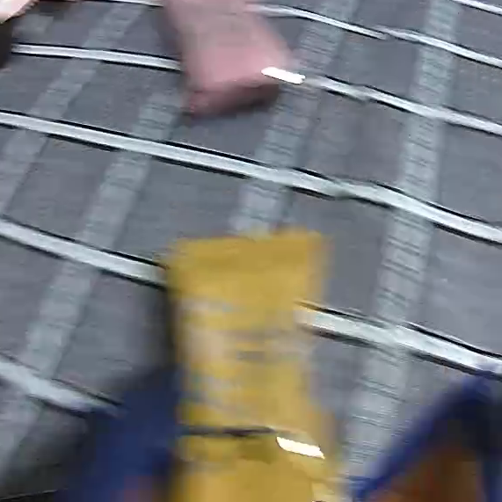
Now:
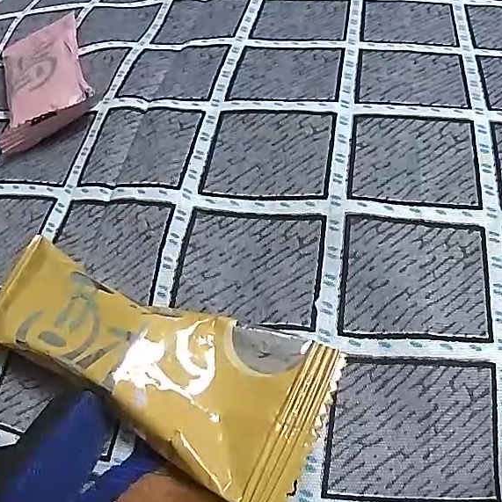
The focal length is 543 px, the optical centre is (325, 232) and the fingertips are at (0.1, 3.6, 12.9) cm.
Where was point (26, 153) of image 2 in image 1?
[215, 117]
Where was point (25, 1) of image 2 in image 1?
out of view
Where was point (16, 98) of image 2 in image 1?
[203, 51]
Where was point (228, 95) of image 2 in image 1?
[438, 101]
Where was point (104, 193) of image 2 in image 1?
[326, 186]
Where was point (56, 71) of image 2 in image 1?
[254, 31]
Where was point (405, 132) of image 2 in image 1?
out of view
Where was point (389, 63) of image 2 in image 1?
out of view
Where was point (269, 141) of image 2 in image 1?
[481, 161]
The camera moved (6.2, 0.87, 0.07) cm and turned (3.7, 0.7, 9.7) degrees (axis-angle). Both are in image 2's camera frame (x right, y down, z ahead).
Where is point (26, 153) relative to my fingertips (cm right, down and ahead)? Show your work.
Match in image 1: (215, 117)
Lens distortion: too large to triangulate
Estimated depth ≈ 16.7 cm
Right of the camera ≈ -10.4 cm
Down from the camera ≈ -2.8 cm
From the fingertips = (right, down, depth) − fingertips = (-10.4, -2.8, 16.7) − (0.1, 3.6, 12.9) = (-10.5, -6.4, 3.8) cm
Between the fingers? no
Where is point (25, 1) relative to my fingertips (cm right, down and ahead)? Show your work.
Match in image 1: out of view, so can't triangulate
Estimated depth ≈ 24.1 cm
Right of the camera ≈ -16.2 cm
Down from the camera ≈ -12.5 cm
From the fingertips = (right, down, depth) − fingertips = (-16.2, -12.5, 24.1) − (0.1, 3.6, 12.9) = (-16.3, -16.1, 11.2) cm
Between the fingers? no
